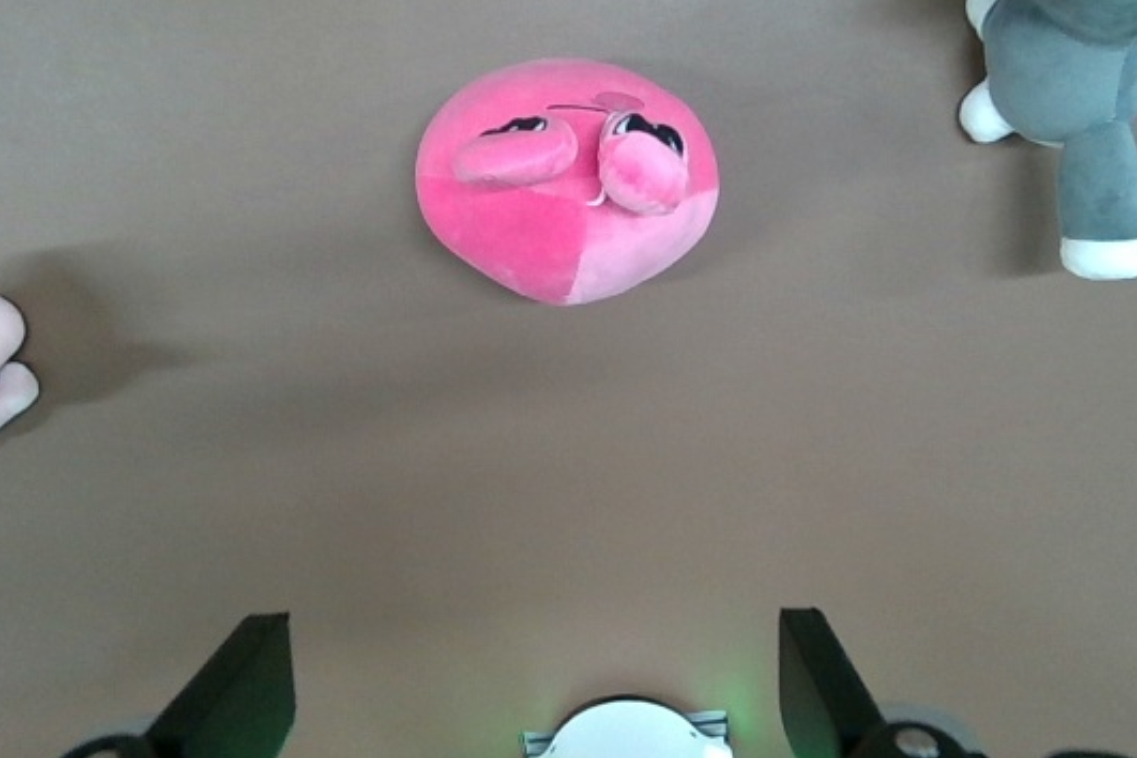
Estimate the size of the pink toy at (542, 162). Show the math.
Physical span ≈ 17.3 cm
Opposite edges: (446, 105), (686, 249)
Span in the image = √((686 - 446)² + (249 - 105)²) = 280 px
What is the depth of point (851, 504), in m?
0.672
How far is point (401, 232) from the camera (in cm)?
60.9
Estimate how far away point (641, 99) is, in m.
0.455
